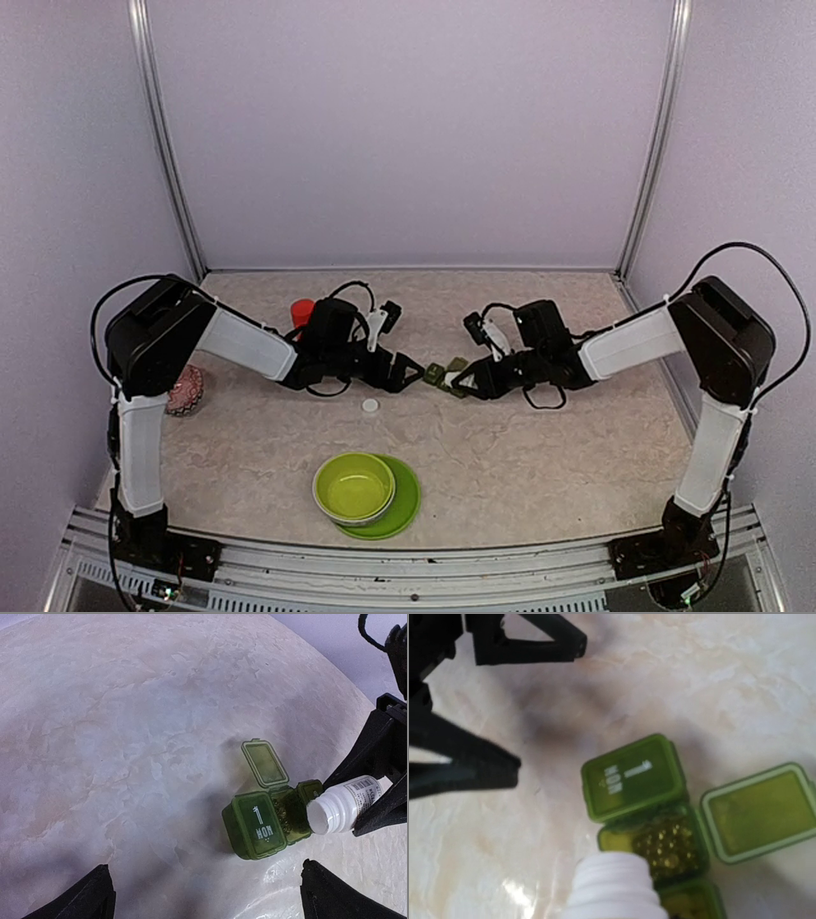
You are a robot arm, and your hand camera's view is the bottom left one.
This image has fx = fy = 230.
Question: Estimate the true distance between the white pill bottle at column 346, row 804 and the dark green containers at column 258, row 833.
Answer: About 59 millimetres.

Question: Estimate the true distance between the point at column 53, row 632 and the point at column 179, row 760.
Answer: About 226 millimetres.

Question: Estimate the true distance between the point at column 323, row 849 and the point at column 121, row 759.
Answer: About 176 millimetres.

